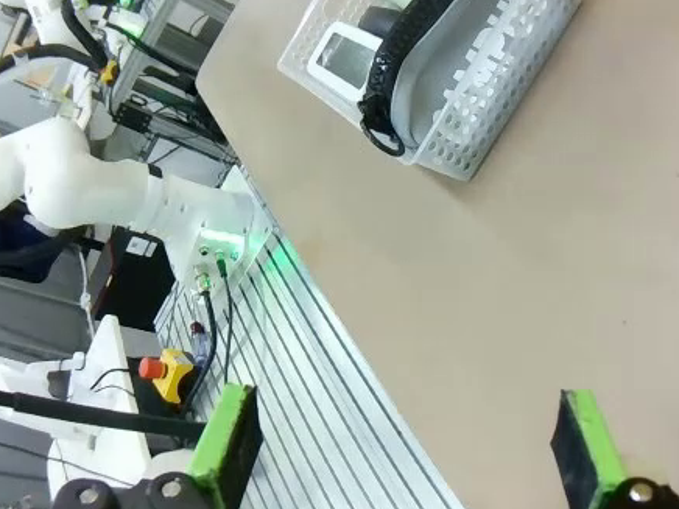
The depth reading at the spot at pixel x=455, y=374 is 43.0 centimeters.
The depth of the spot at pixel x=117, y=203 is 84.2 centimeters.
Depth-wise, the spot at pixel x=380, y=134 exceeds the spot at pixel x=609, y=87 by 8.2 centimeters.
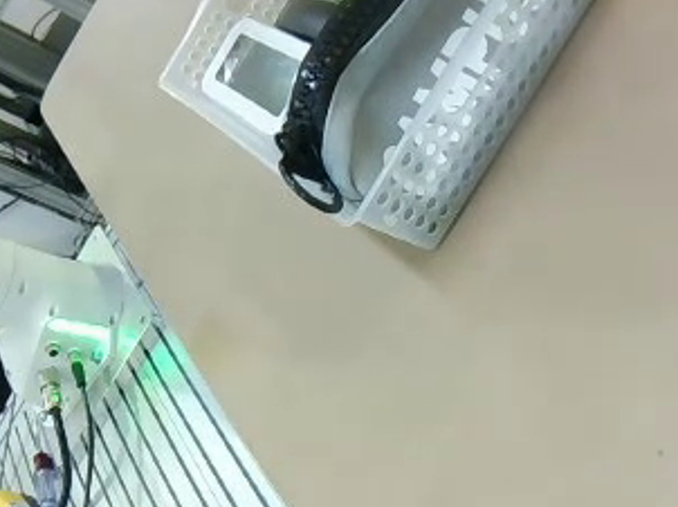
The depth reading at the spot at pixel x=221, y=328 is 60.0 centimeters.
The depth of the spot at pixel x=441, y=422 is 43.5 centimeters.
